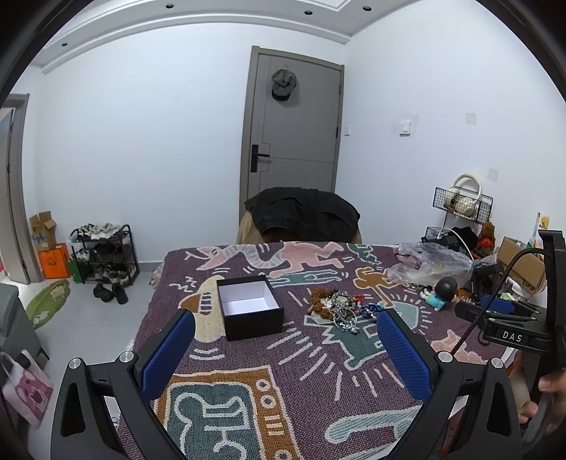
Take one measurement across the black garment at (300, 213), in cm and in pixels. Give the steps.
Actual size ≈ 48.0 cm
Edge pixels: (246, 208), (358, 219)
Apparent size = √((358 − 246)² + (219 − 208)²) = 113 px
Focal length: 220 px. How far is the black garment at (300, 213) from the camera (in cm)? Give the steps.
Depth = focal length × actual size ÷ apparent size = 220 × 48.0 ÷ 113 = 93.5 cm
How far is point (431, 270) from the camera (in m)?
0.49
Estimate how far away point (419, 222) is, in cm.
106.5
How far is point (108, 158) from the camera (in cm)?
128.8
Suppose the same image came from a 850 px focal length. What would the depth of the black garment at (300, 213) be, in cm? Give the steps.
Depth = focal length × actual size ÷ apparent size = 850 × 48.0 ÷ 113 = 361.1 cm
